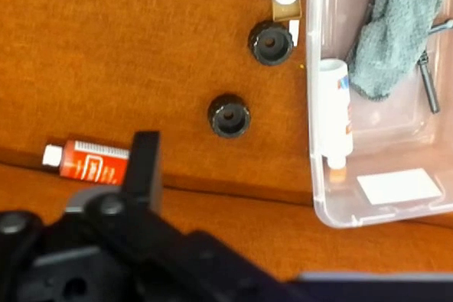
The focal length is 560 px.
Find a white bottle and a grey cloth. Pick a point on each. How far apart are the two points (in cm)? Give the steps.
White bottle: at (335, 108), depth: about 77.0 cm
Grey cloth: at (396, 21), depth: about 74.6 cm
Gap across the image: about 14.0 cm
Depth gap = 77.0 - 74.6 = 2.4 cm
Distance = sqrt(gap across the image^2 + depth gap^2) = sqrt(14.0^2 + 2.4^2) = 14.2 cm
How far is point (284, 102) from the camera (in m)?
0.84
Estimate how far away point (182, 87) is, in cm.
81.7
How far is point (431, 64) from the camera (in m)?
0.82
